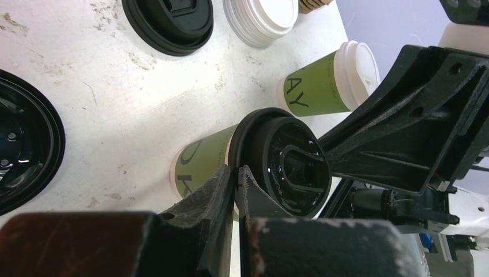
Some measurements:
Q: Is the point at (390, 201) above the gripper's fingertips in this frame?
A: no
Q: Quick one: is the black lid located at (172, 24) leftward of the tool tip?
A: yes
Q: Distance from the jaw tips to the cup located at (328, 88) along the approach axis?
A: 6.2in
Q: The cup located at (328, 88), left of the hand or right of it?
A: right
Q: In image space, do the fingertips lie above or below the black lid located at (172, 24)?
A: below
